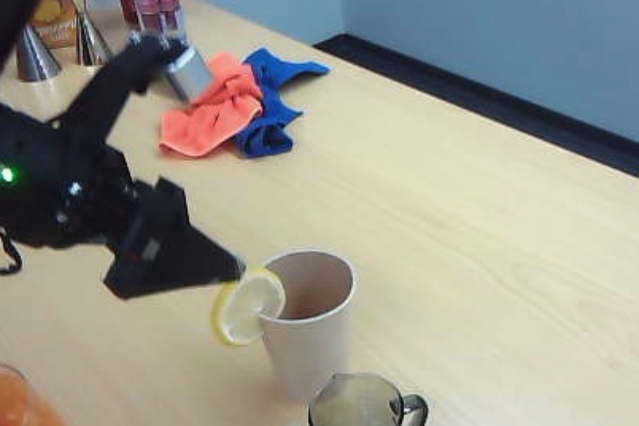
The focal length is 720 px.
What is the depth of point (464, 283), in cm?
62.2
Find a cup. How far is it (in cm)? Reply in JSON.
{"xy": [377, 422], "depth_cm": 48.1}
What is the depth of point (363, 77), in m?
0.963
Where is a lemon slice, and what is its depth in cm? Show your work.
Pixel: (256, 294)
Opposite edges: (218, 339), (272, 274)
Apparent span = sqrt((272 - 218)**2 + (339 - 274)**2) = 85 px
Real span ~ 5.3 cm
Depth = focal length * real span / apparent span = 720 * 5.3 / 85 = 44.9 cm
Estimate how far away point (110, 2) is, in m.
1.195
